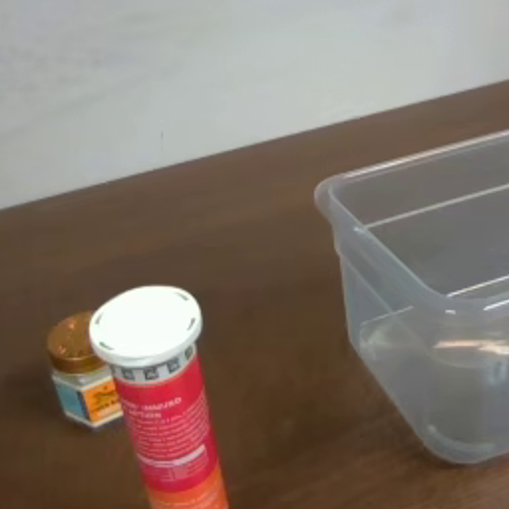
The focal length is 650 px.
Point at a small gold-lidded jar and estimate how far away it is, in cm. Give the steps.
Pixel: (80, 370)
Edges: (62, 321), (98, 426)
Apparent size = √((98 - 62)² + (426 - 321)²) = 111 px
Actual size ≈ 5.9 cm
Depth = focal length · actual size / apparent size = 650 · 5.9 / 111 = 34.5 cm
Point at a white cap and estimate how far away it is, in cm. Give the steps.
Pixel: (146, 323)
Edges: (92, 337), (200, 315)
Apparent size = √((200 - 92)² + (337 - 315)²) = 110 px
Actual size ≈ 3.1 cm
Depth = focal length · actual size / apparent size = 650 · 3.1 / 110 = 18.3 cm
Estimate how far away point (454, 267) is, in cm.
37.3
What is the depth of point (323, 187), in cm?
32.9
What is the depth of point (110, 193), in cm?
61.2
